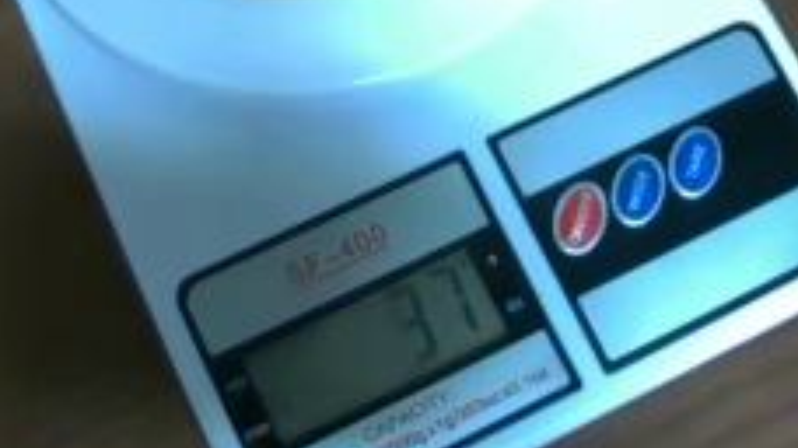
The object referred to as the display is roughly 5.0 centimetres long.
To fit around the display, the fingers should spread 2.0 centimetres.
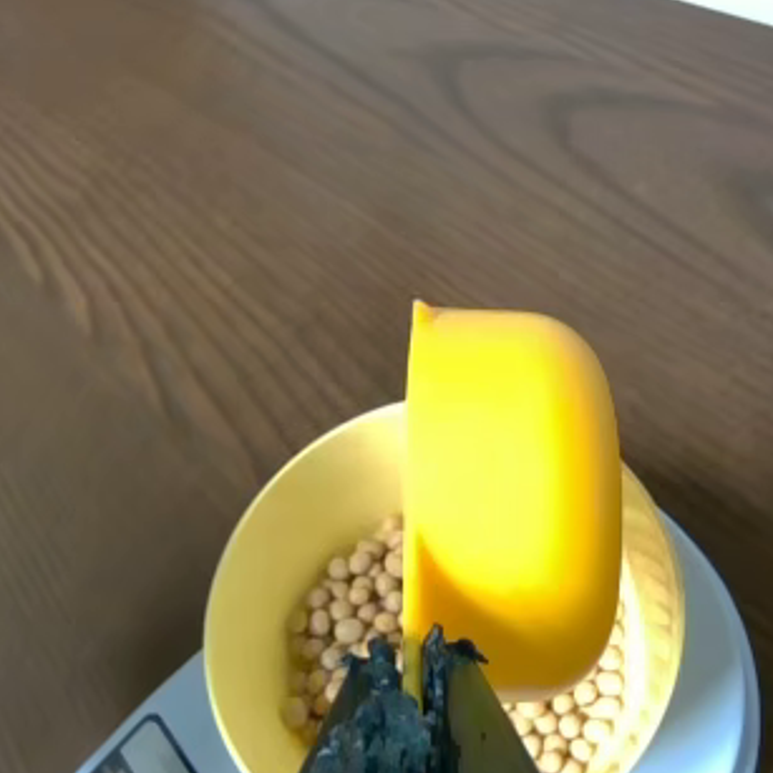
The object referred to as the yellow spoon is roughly 5.6 centimetres long.
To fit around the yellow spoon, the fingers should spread 3.1 centimetres.
